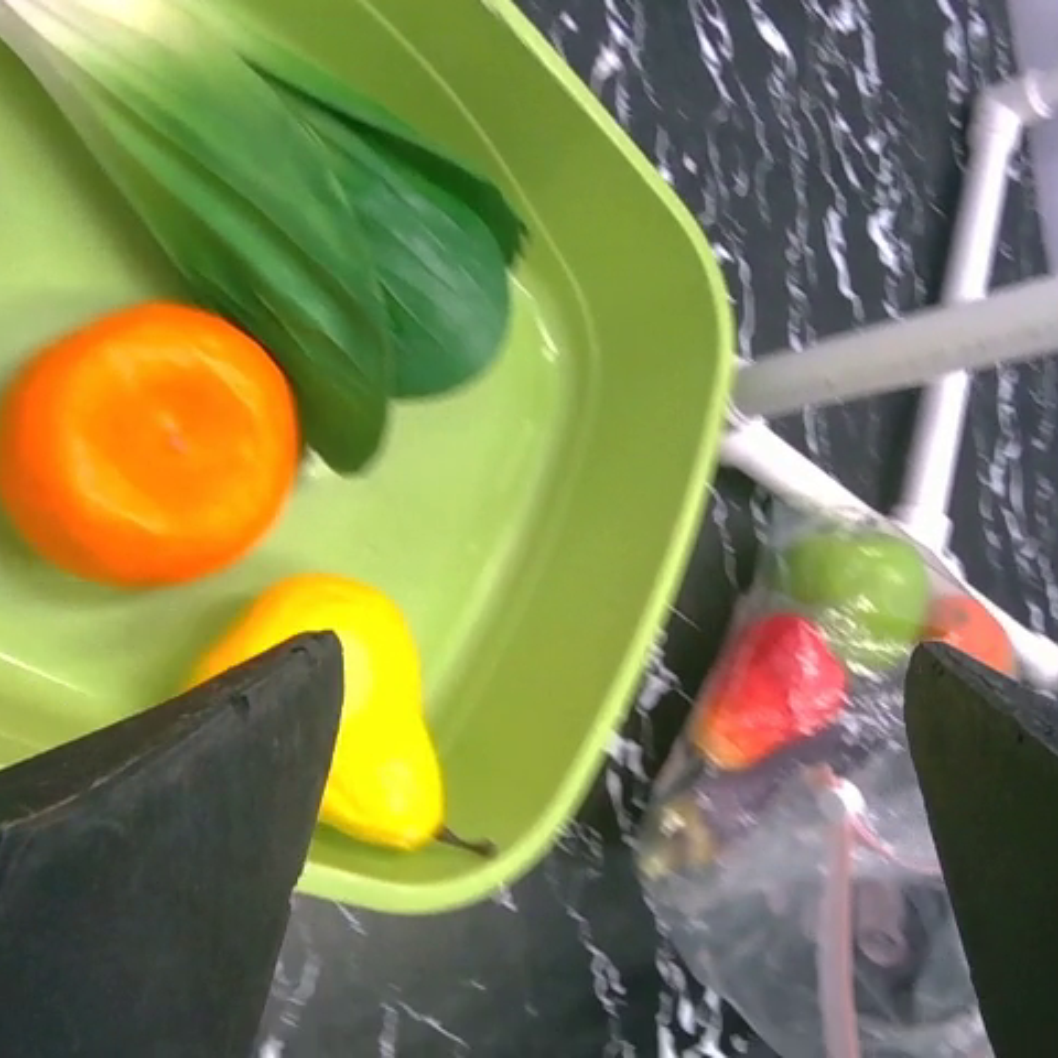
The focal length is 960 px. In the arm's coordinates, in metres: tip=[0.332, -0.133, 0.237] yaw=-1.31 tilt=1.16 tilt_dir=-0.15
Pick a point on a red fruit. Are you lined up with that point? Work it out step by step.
Red fruit: at (776, 684)
Where the gripper would land if lowered straight down: (168, 653)
Gap right in the picture: about 0.238 m
Gap up in the picture: about -0.012 m
Picture right, in the arm's axes = (cos(yaw), sin(yaw)) = (cos(-1.31), sin(-1.31)) = (0.258, -0.966)
Picture up, in the arm's axes = (-sin(yaw), cos(yaw)) = (0.966, 0.258)
Move = gap right * picture right + gap up * picture up = 0.238 * (0.258, -0.966) + (-0.012) * (0.966, 0.258) = (0.050, -0.233) m
Target = tip + move = (0.332, -0.133) + (0.050, -0.233) = (0.382, -0.366) m
Length of the move = sqrt(0.050^2 + (-0.233)^2) = 0.238 m
Lined up (within 0.02 m)? 0.238 >= 0.02, so no
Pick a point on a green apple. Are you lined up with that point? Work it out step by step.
Green apple: at (854, 574)
Where the gripper would land if lowered straight down: (168, 653)
Gap right in the picture: about 0.279 m
Gap up in the picture: about 0.038 m
Picture right, in the arm's axes = (cos(yaw), sin(yaw)) = (cos(-1.31), sin(-1.31)) = (0.258, -0.966)
Picture up, in the arm's axes = (-sin(yaw), cos(yaw)) = (0.966, 0.258)
Move = gap right * picture right + gap up * picture up = 0.279 * (0.258, -0.966) + 0.038 * (0.966, 0.258) = (0.109, -0.260) m
Target = tip + move = (0.332, -0.133) + (0.109, -0.260) = (0.441, -0.393) m
Length of the move = sqrt(0.109^2 + (-0.260)^2) = 0.282 m
Lined up (within 0.02 m)? 0.282 >= 0.02, so no
